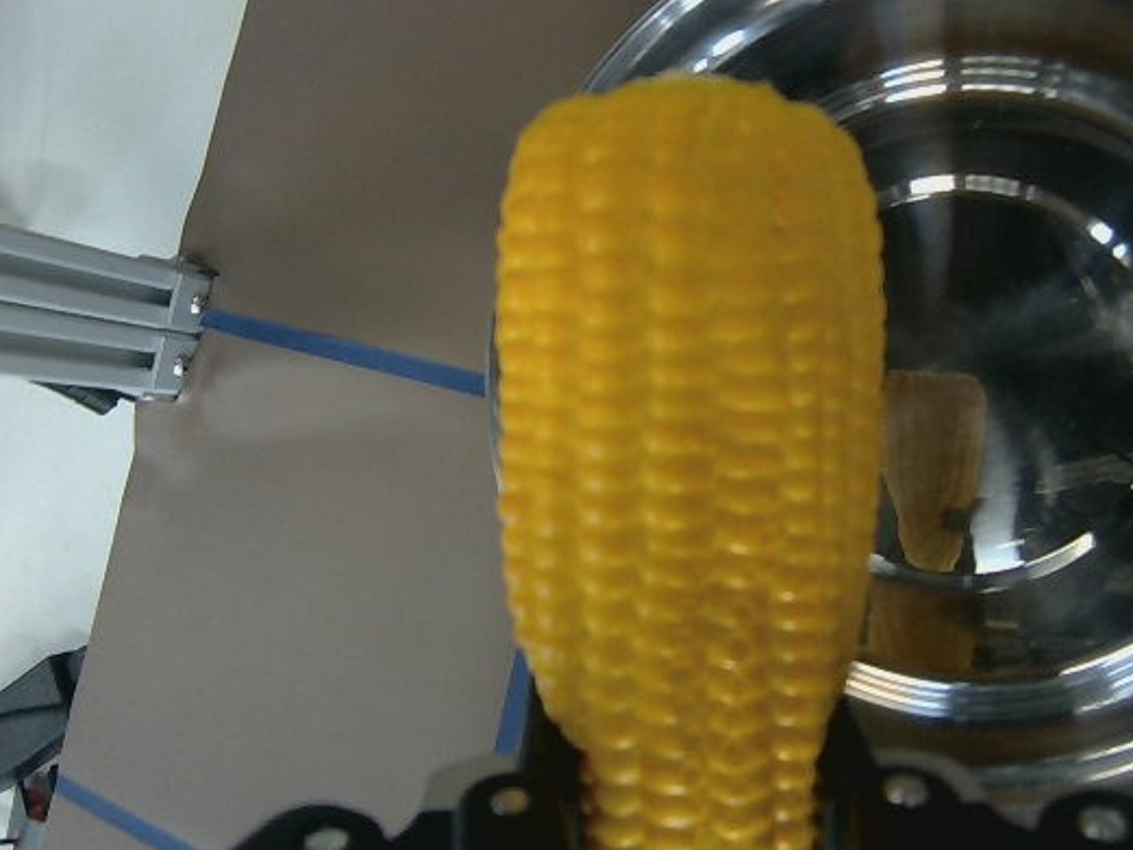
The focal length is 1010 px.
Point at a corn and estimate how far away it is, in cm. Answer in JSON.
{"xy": [690, 303], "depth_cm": 12.3}
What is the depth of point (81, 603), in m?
0.614
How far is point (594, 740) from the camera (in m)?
0.129
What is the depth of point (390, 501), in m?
0.449
